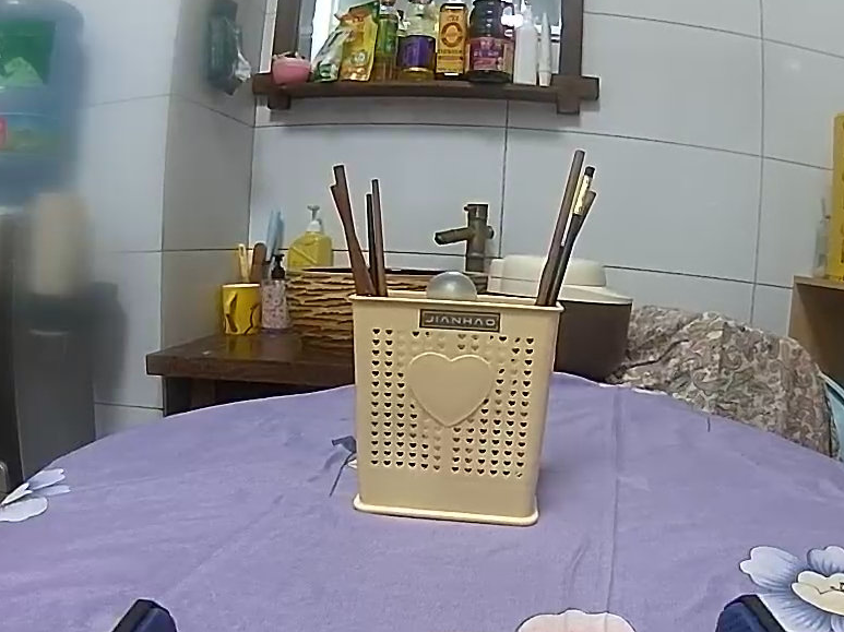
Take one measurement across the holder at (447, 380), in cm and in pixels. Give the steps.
Actual size ≈ 13.0 cm
Edge pixels: (355, 399), (545, 416)
Apparent size = √((545 − 355)² + (416 − 399)²) = 191 px
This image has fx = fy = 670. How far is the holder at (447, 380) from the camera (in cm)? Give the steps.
Distance from the camera = focal length × actual size ÷ apparent size = 670 × 13.0 ÷ 191 = 45.6 cm
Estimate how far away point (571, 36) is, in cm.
130.6
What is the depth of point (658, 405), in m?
0.784
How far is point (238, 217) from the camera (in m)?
1.440
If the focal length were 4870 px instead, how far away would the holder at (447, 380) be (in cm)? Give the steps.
Distance from the camera = focal length × actual size ÷ apparent size = 4870 × 13.0 ÷ 191 = 331.5 cm
